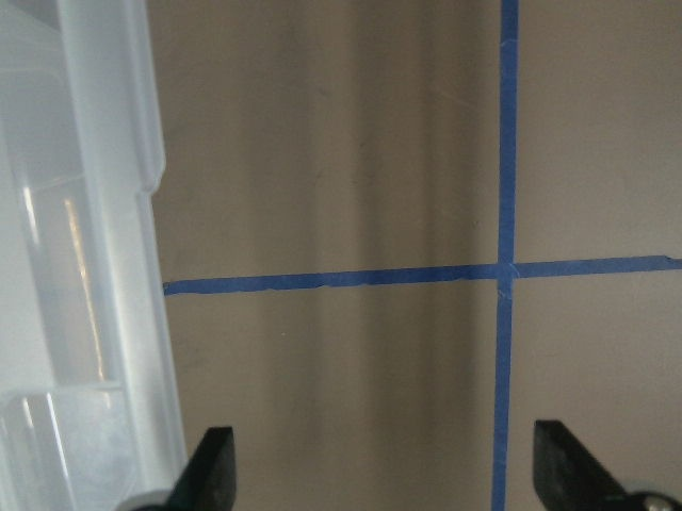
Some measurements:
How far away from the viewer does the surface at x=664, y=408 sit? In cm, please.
33.9cm
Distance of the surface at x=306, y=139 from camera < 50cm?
yes
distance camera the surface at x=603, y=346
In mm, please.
328mm
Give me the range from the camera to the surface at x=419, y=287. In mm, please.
317mm
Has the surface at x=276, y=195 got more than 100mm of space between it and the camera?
yes
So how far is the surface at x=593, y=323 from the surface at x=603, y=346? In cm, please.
1.9cm
